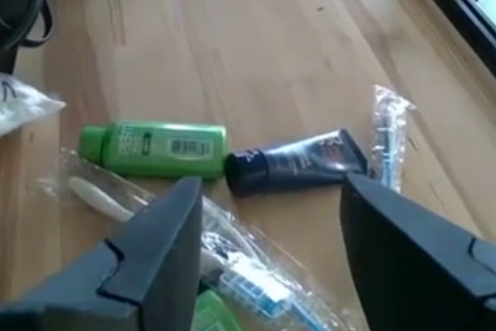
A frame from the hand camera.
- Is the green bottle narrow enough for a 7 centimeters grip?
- yes
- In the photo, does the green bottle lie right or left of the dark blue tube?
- left
